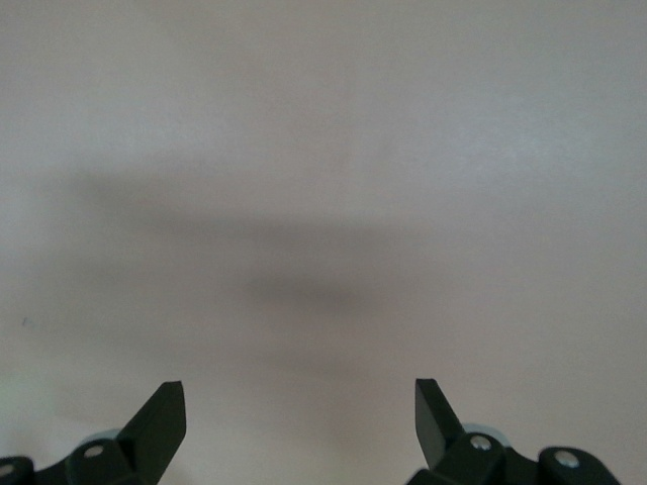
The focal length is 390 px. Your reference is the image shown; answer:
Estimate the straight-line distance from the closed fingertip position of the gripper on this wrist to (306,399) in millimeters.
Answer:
464

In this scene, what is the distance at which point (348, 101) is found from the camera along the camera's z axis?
19.92 inches

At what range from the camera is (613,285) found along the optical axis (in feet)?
1.523

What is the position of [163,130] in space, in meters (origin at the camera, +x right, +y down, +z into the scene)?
(-0.242, -0.168, 0.578)

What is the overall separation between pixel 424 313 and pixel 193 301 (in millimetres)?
351

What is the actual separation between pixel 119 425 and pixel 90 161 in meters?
0.466

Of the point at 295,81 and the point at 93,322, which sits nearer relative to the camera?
the point at 295,81

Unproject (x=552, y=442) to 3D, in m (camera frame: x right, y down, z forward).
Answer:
(0.299, 0.262, 0.512)

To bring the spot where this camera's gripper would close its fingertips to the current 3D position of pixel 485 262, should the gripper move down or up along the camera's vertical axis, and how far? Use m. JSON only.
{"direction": "up", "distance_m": 0.037}

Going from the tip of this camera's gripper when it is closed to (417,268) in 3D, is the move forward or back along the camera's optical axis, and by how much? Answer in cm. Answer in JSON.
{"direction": "forward", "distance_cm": 35.5}

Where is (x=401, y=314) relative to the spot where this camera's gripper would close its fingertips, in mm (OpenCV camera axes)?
(114, 37, 371)

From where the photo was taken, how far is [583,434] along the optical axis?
501 millimetres

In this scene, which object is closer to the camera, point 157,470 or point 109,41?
point 157,470

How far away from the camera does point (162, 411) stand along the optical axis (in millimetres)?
129

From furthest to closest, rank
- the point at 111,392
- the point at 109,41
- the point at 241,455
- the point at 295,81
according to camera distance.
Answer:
the point at 111,392 > the point at 241,455 > the point at 109,41 > the point at 295,81

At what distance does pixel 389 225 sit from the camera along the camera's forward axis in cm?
51.9

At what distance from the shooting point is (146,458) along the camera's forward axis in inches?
4.65

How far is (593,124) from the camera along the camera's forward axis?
0.442 metres

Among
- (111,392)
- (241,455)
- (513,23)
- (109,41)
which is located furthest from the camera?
(111,392)

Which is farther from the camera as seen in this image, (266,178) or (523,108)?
(266,178)

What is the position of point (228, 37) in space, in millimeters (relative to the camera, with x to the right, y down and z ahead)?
(-133, -282, 531)

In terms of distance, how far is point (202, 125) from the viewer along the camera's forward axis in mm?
562

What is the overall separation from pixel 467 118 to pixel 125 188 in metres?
0.510

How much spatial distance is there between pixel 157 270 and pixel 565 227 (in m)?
0.581

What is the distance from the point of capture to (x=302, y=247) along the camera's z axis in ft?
1.818

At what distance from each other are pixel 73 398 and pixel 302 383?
454 millimetres

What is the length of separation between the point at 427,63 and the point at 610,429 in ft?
1.689
